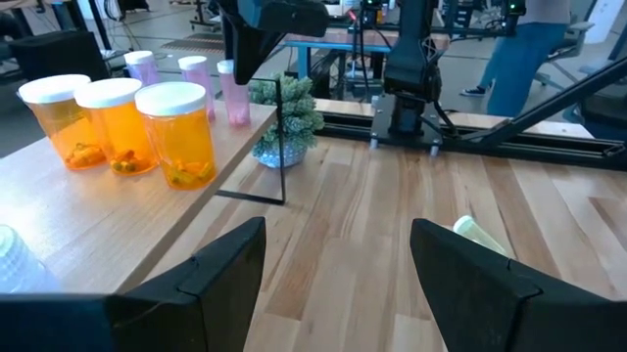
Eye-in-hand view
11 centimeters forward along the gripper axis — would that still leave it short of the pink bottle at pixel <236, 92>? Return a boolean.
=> true
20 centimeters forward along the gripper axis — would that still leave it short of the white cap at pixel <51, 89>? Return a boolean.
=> false
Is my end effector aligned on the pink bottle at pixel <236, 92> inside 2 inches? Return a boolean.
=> false
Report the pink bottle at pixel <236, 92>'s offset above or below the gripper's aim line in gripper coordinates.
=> up by 2.9 centimeters
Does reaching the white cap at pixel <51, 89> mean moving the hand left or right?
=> left
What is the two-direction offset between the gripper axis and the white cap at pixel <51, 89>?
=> left by 20.9 centimeters; up by 3.8 centimeters
